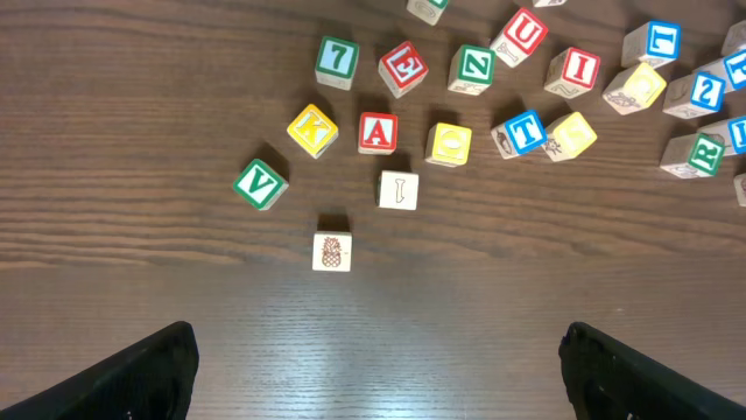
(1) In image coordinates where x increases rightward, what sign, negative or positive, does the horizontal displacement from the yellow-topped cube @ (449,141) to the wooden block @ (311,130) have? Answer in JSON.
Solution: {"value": "negative"}
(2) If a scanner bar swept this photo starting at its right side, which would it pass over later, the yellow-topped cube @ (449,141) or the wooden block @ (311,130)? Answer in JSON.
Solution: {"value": "the wooden block"}
